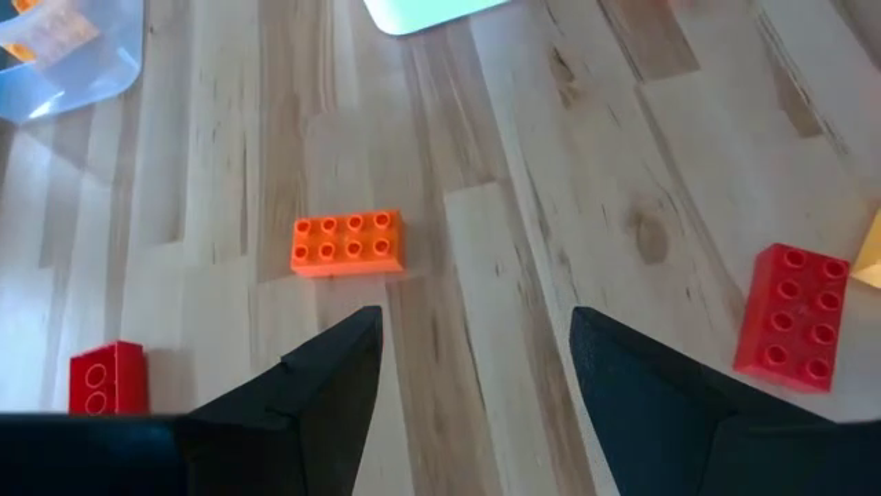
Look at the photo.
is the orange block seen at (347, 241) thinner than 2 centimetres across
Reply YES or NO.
NO
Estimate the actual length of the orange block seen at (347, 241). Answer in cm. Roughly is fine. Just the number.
7
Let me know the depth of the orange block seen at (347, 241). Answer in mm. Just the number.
258
